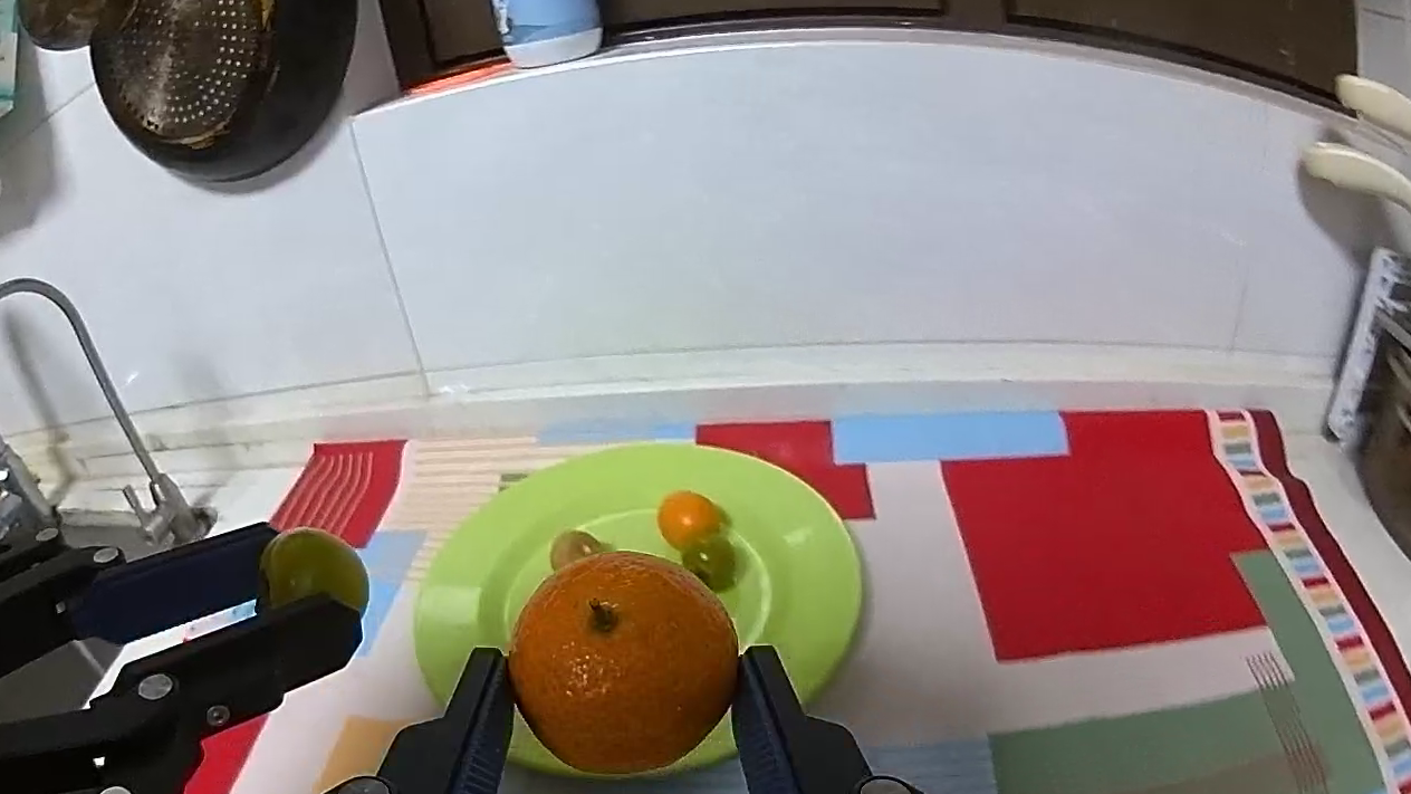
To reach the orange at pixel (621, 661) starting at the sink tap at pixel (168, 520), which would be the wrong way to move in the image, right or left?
left

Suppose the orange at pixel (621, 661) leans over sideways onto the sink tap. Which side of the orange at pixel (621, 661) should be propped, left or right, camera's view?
left

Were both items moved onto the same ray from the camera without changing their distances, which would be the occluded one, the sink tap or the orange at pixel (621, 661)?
the sink tap

